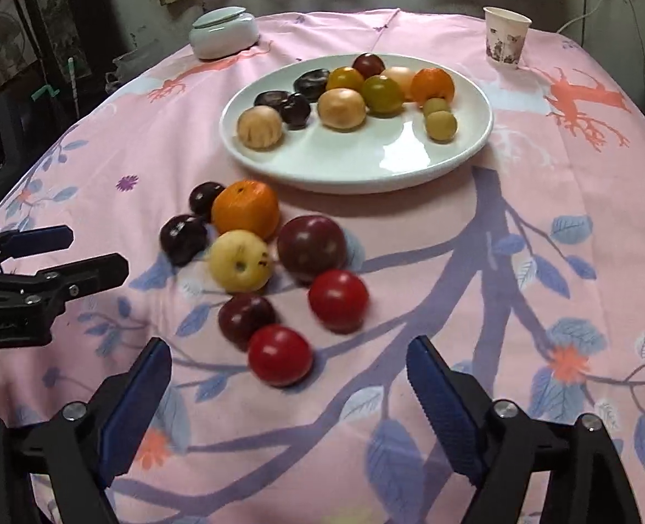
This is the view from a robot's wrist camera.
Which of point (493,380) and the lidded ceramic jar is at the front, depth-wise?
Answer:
It looks like point (493,380) is nearer.
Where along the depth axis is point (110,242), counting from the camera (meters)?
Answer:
Somewhere near 0.254 metres.
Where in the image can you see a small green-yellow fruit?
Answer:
(441,126)
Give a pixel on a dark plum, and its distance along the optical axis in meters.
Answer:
(296,110), 0.295 metres
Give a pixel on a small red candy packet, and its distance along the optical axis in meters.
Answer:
I can't tell, because I don't see any small red candy packet.
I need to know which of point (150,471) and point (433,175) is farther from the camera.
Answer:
Point (433,175) is further.
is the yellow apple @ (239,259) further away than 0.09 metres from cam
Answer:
yes
